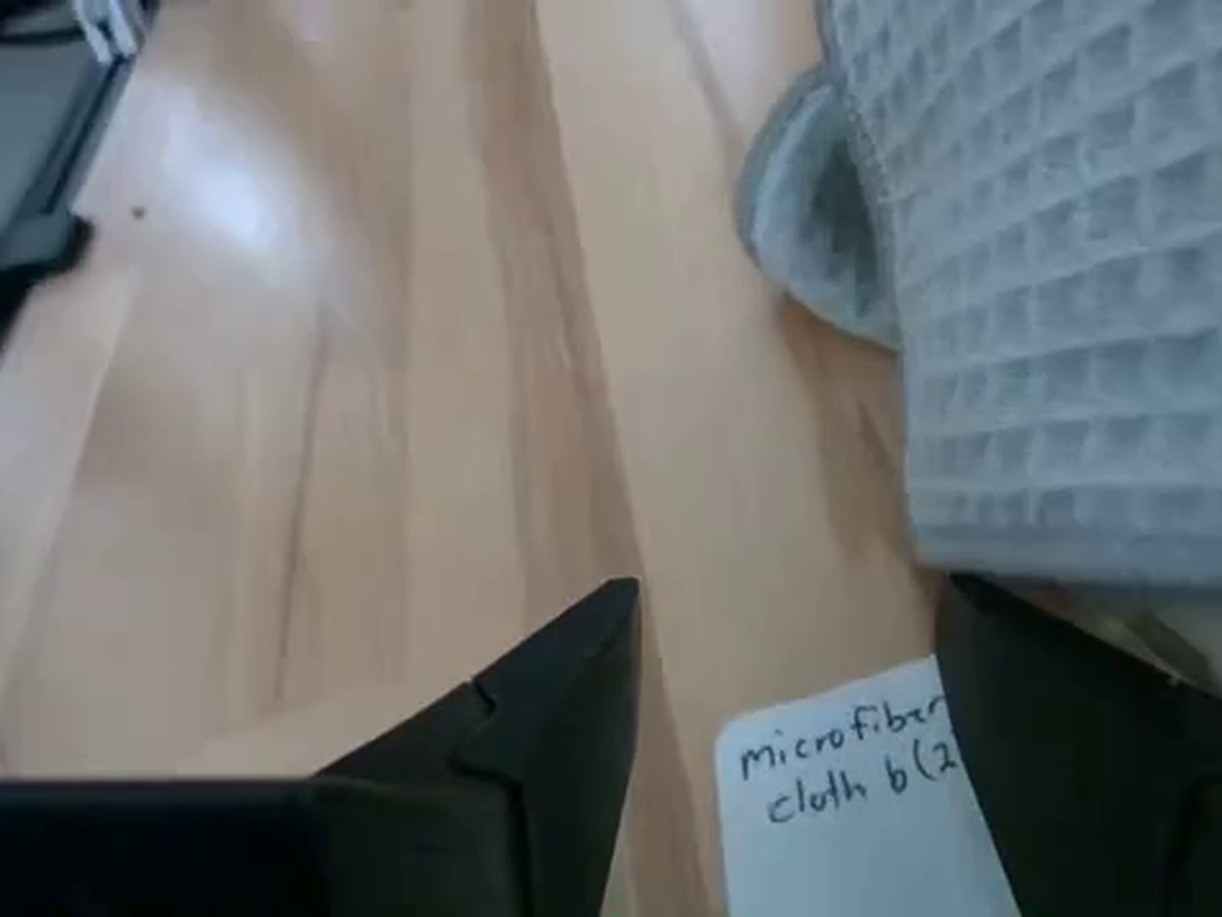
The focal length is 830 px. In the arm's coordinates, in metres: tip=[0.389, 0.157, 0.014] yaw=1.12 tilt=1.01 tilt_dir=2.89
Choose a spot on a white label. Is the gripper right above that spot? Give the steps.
White label: pixel (871, 787)
Where the gripper would land: (827, 683)
Error right in the image ≈ 0.006 m
Error up in the image ≈ -0.016 m
Image right, in the arm's axes = (cos(yaw), sin(yaw)) = (cos(1.12), sin(1.12)) = (0.436, 0.900)
Image up, in the arm's axes = (-sin(yaw), cos(yaw)) = (-0.900, 0.436)
Move = error right × image right + error up × image up = 0.006 × (0.436, 0.900) + (-0.016) × (-0.900, 0.436) = (0.017, -0.002) m
Target = tip + move = (0.389, 0.157) + (0.017, -0.002) = (0.406, 0.155) m
Length of the move = √(0.017² + (-0.002)²) = 0.017 m
Lined up (within 0.02 m)? 0.017 < 0.02, so yes
